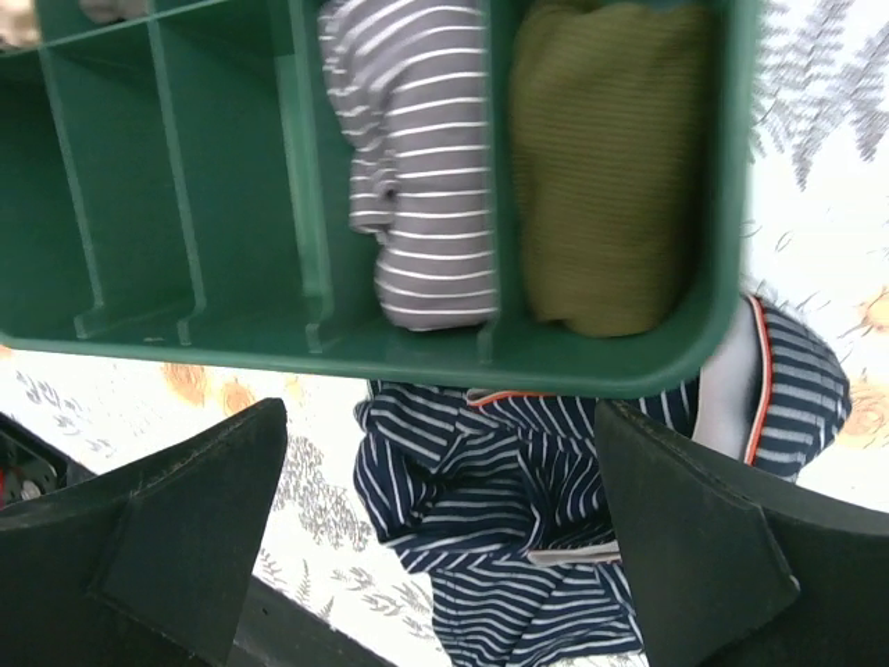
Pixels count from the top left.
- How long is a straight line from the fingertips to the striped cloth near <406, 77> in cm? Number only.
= 9
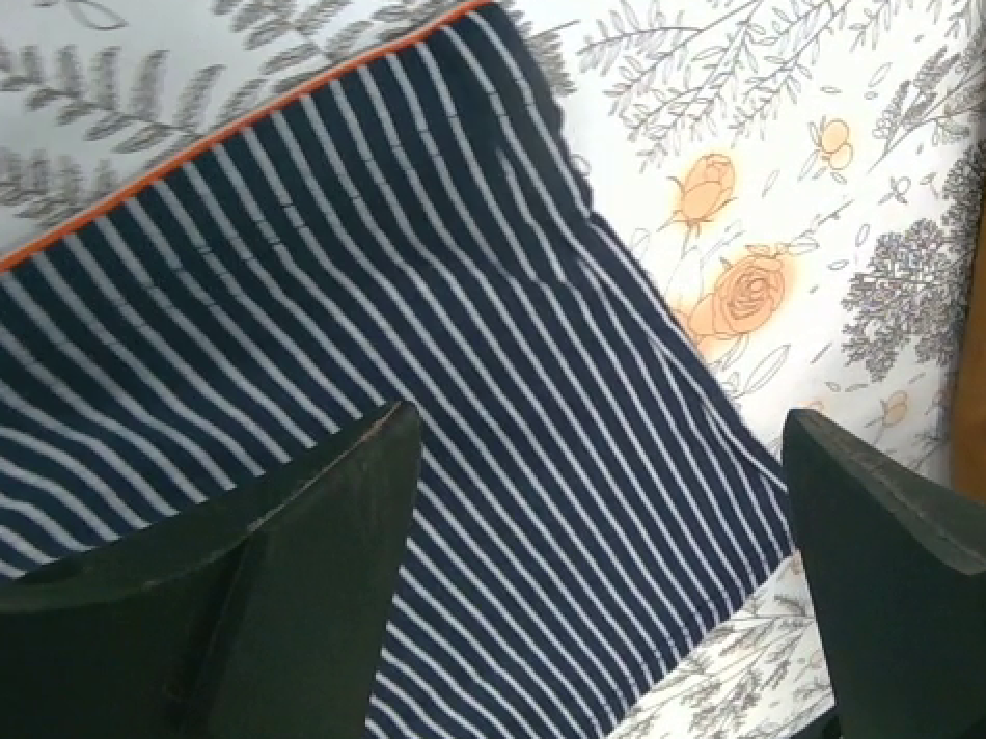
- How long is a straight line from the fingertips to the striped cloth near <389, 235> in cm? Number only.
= 7
